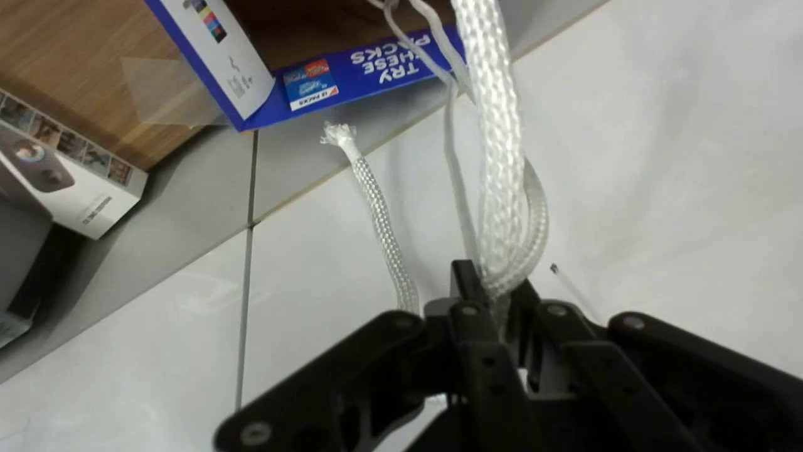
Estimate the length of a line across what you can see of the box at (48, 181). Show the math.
Physical size ≈ 12.2 cm
Edge pixels: (32, 210), (76, 133)
Apparent size = √((76 − 32)² + (210 − 133)²) = 89 px
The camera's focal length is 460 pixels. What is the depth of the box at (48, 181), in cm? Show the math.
Depth = focal length × physical size / apparent size = 460 × 12.2 / 89 = 63.1 cm
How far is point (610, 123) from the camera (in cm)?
31.3
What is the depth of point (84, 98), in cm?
58.9
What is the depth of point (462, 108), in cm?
41.0
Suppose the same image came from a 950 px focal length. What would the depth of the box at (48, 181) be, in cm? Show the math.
Depth = focal length × physical size / apparent size = 950 × 12.2 / 89 = 130.2 cm
